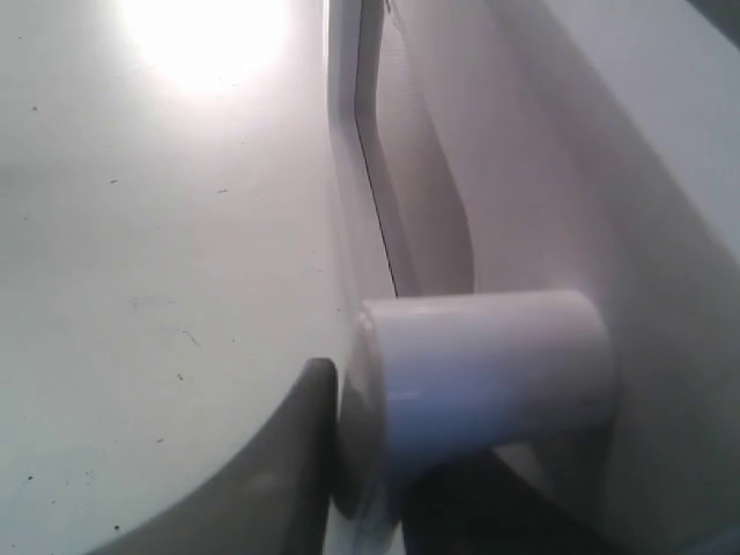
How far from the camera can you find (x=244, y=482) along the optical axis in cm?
7.3

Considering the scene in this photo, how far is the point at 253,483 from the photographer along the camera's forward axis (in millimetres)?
73

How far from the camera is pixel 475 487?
7.3 cm

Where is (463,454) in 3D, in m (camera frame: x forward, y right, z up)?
(0.077, 0.013, -0.027)

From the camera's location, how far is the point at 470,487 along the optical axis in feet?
0.240

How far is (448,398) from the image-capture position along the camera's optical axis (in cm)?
7.5

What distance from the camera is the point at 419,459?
7.5 cm

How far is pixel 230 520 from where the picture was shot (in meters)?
0.063

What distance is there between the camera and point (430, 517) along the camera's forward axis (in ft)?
0.239

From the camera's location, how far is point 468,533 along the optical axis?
0.063 meters

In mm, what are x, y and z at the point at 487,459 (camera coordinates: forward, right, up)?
(79, 17, -29)
